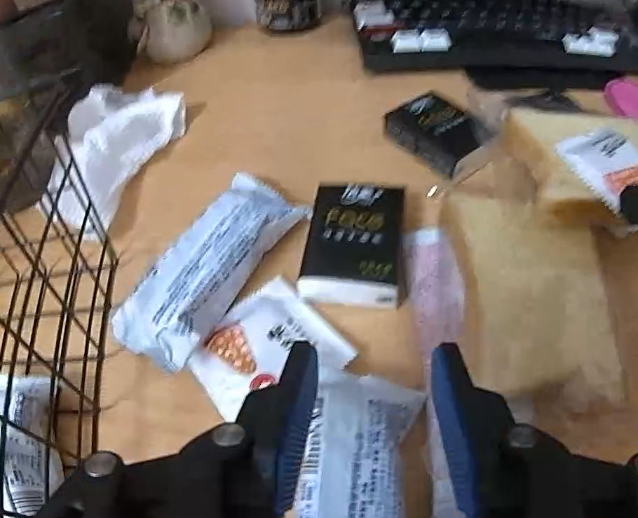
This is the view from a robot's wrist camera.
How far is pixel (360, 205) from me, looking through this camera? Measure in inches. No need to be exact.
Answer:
9 inches
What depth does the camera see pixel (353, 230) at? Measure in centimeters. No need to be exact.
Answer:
21 centimeters
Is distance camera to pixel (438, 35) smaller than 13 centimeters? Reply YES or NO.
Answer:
NO
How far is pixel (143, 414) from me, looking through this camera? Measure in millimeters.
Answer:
186 millimeters
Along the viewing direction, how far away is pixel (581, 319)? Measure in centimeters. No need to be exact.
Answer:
17 centimeters
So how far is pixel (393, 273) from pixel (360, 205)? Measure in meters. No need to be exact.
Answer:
0.04 meters
